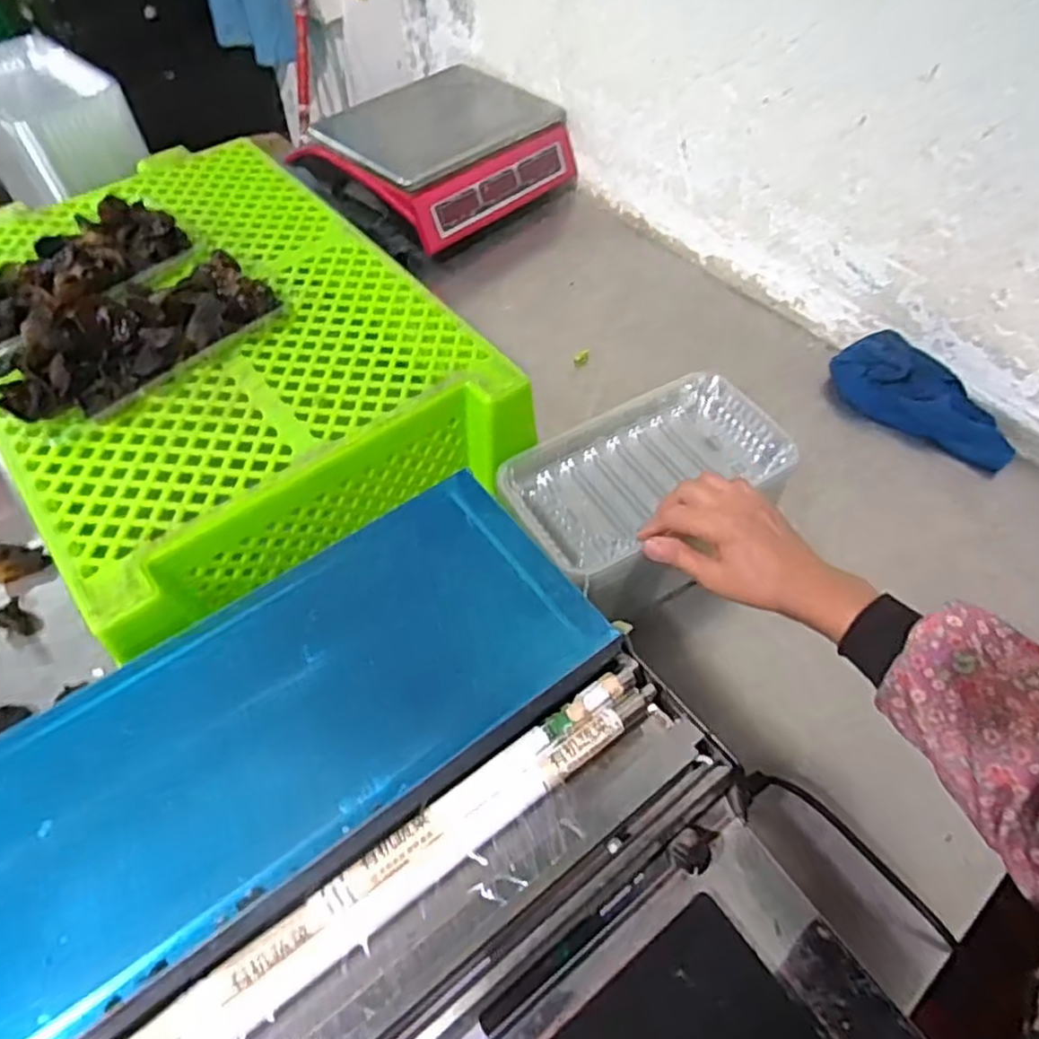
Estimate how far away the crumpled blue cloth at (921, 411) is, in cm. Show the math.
Edges: (841, 349), (1009, 464)
Real size ≈ 22.3 cm
Apparent size = √((1009 − 841)² + (464 − 349)²) = 204 px
Focal length ≈ 700 px
Depth = focal length × real size / apparent size = 700 × 22.3 / 204 = 76.5 cm
